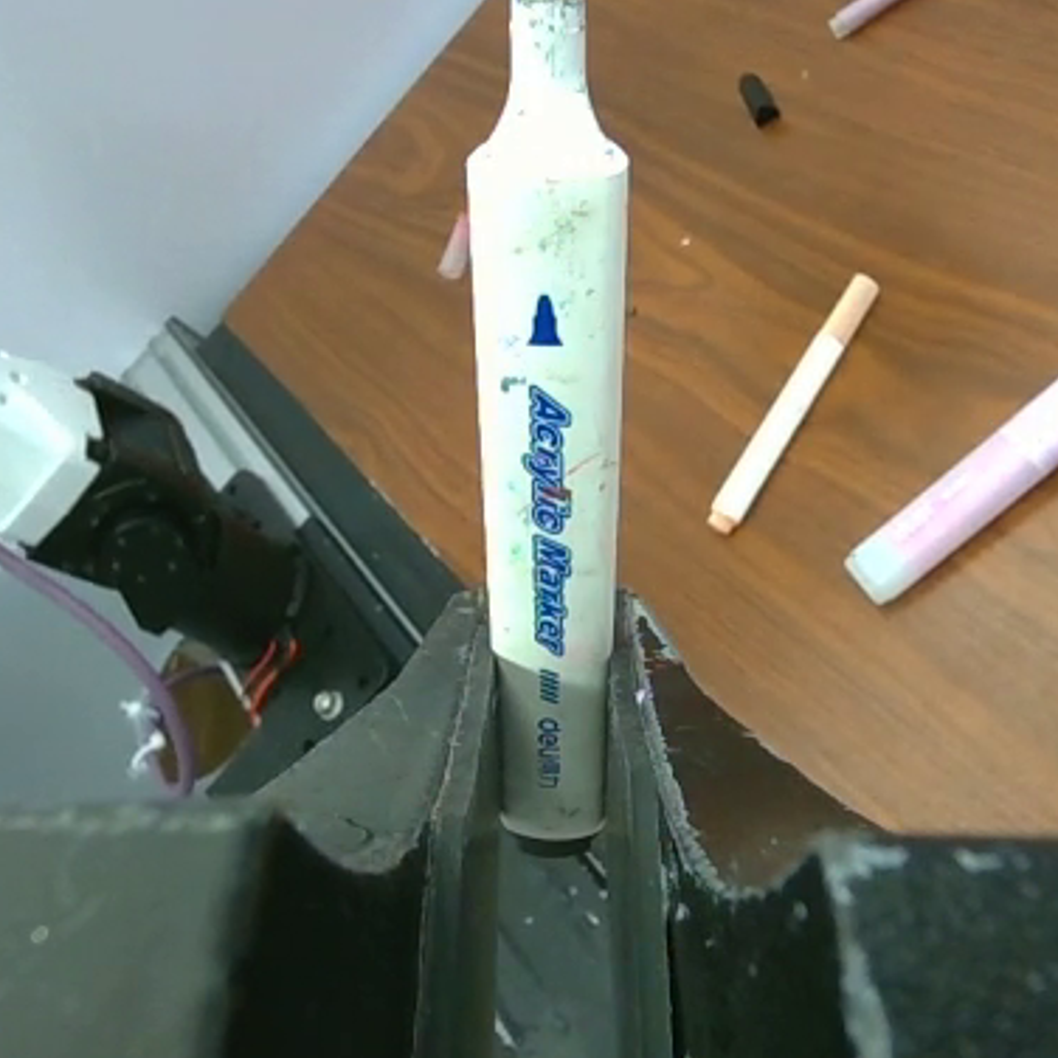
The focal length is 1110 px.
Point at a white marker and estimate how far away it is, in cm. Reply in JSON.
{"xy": [547, 181], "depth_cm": 8.7}
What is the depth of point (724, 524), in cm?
44.5
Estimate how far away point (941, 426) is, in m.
0.417
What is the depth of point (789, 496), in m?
0.440
